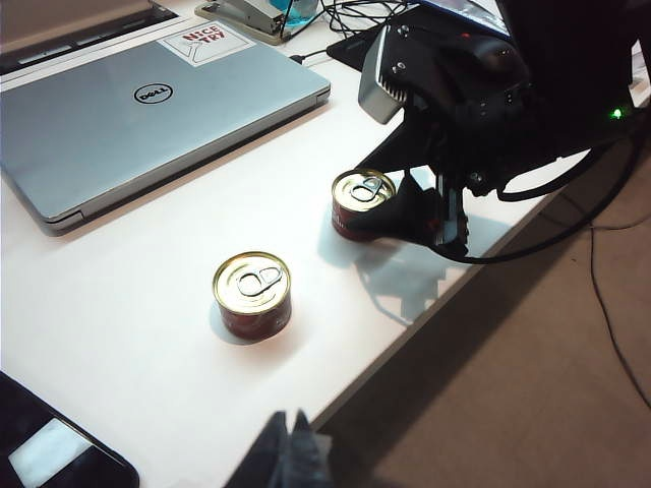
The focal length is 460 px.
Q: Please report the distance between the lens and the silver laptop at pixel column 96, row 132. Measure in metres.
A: 0.451 m
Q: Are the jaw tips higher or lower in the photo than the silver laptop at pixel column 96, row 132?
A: Lower
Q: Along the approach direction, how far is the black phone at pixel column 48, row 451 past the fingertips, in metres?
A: 0.110 m
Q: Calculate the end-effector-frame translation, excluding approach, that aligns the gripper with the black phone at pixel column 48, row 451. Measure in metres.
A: Left 0.158 m, down 0.156 m
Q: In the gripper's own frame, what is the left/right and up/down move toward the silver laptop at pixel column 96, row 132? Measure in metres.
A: Left 0.226 m, down 0.043 m
